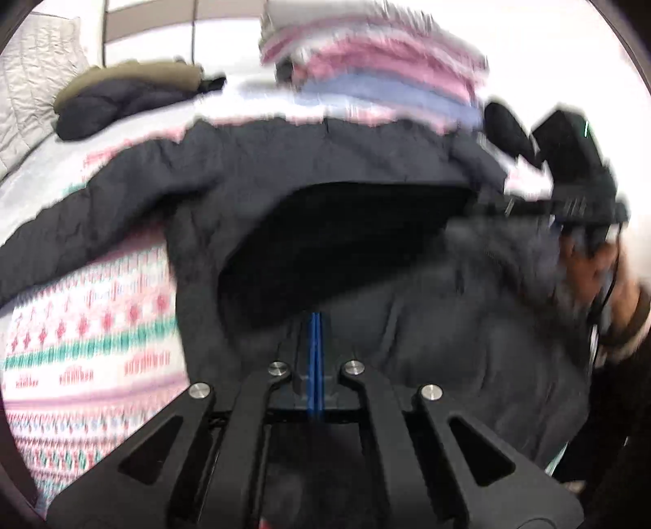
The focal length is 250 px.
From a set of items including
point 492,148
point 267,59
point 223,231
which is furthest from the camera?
point 492,148

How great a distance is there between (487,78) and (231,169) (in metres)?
1.097

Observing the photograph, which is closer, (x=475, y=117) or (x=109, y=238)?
(x=109, y=238)

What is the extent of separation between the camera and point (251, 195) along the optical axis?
0.759ft

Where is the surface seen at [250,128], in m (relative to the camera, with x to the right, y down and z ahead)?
(-0.096, -0.193, 0.320)

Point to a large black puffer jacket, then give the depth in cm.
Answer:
(326, 163), 30.6 cm

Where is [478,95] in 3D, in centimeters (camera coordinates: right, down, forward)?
(67.7, -69.4, 71.3)

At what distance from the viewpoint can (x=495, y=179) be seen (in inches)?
15.37

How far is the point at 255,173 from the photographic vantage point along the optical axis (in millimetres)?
257

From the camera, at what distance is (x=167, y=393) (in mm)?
134

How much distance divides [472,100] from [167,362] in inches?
45.72

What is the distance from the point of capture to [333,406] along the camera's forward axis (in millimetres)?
68

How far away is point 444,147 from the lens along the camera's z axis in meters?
0.431

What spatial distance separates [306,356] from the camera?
0.089m

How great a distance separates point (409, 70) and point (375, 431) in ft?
3.057

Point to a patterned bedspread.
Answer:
(90,326)

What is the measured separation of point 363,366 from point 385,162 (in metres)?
0.329

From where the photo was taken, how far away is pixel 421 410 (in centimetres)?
6.2
